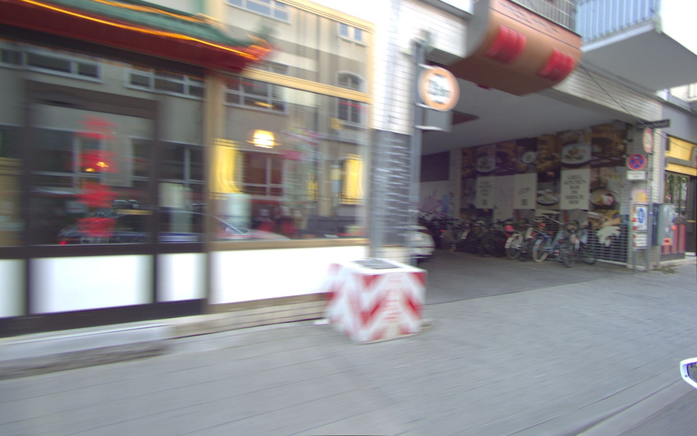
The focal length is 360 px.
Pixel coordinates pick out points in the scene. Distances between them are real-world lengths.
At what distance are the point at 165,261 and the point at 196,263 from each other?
30cm

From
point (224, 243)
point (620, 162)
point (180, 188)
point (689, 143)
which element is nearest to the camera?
point (224, 243)

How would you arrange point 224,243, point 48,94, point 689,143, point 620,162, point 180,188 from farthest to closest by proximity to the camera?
point 689,143 → point 620,162 → point 180,188 → point 224,243 → point 48,94

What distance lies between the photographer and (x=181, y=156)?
16.0 feet

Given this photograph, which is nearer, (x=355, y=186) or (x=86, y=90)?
(x=86, y=90)

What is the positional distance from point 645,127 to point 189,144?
34.7ft

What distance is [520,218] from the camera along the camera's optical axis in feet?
41.9

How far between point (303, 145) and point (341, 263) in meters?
1.48

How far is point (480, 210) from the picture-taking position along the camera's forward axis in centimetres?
1427

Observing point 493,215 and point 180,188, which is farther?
point 493,215

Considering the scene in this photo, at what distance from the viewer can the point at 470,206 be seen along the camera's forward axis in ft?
47.9

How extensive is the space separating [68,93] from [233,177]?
1.72 m

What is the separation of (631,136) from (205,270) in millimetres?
11093

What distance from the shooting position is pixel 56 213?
3856 mm

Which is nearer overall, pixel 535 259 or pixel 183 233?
pixel 183 233

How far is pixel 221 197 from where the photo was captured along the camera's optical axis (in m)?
4.06

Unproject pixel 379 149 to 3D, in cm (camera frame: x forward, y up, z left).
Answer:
(419, 80, -33)

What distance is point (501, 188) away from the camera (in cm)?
1336

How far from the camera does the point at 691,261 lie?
1080cm

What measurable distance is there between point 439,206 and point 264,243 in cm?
1299

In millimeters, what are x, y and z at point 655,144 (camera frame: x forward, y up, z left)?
(9690, 1976, -8251)

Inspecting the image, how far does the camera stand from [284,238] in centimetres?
431

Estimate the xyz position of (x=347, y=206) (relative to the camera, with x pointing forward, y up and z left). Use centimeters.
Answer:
(521, 20, 4)
